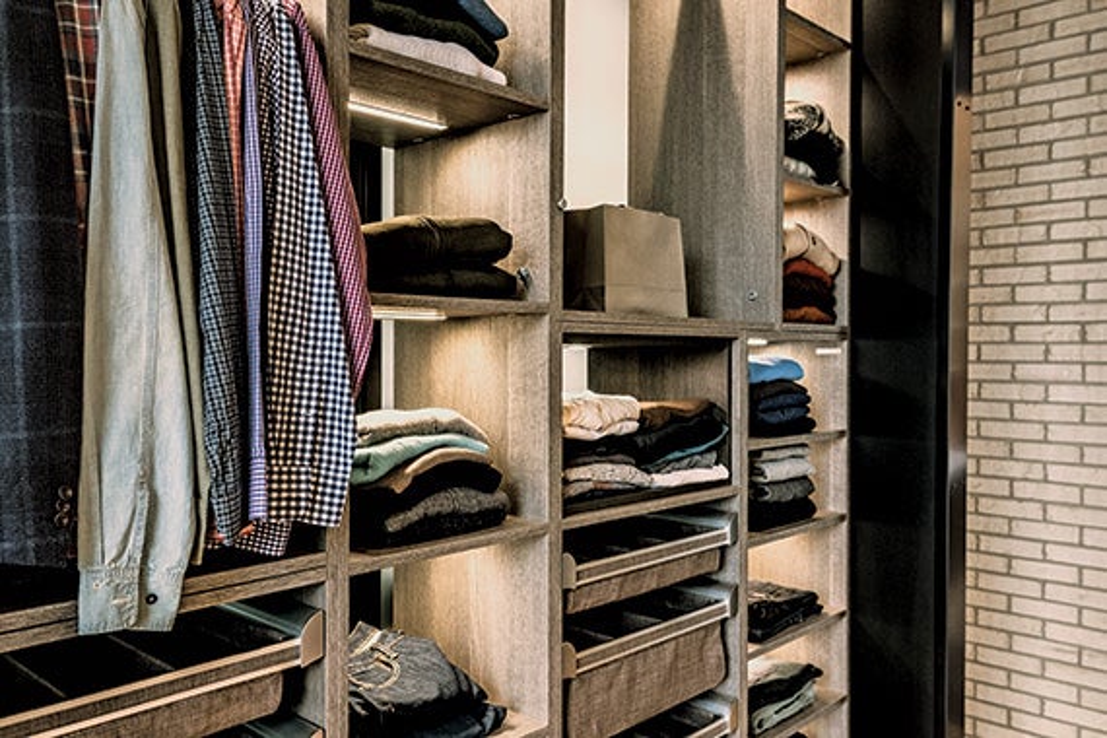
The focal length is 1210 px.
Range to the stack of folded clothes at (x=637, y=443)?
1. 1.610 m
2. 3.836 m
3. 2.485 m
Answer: 3
